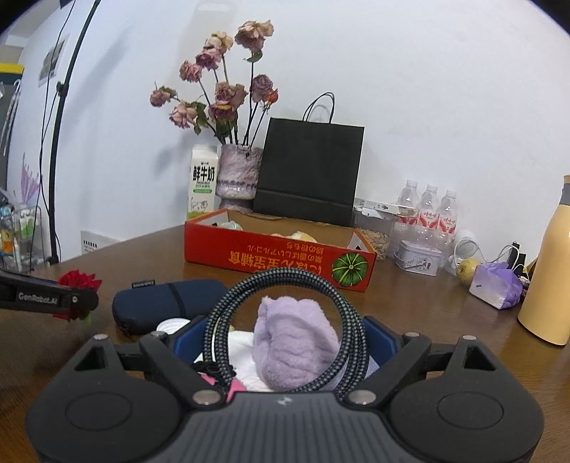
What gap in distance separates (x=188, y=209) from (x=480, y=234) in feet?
2.780

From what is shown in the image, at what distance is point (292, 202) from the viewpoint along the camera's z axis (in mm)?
654

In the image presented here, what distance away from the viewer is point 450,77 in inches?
21.42

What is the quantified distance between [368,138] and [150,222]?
81.2cm

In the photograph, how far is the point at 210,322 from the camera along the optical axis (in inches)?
4.92

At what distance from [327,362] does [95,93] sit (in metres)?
1.454

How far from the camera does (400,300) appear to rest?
1.360ft

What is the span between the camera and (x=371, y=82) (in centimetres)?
61.8

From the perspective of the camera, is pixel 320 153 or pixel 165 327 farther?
pixel 320 153

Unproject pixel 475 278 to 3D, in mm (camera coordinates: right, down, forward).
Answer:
(418, 48, 475)

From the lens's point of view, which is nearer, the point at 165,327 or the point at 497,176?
the point at 165,327

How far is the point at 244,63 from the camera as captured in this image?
2.246 feet

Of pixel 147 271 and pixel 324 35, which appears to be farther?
pixel 324 35

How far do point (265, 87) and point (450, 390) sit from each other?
64.9 cm

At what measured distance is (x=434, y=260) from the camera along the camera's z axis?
0.579m

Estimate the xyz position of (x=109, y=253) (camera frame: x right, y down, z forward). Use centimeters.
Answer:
(-33.5, -0.7, 42.5)

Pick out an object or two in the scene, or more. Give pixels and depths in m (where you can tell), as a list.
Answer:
- red box (280, 258): 0.425 m
- braided cable (281, 281)

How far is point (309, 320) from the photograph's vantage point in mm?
197
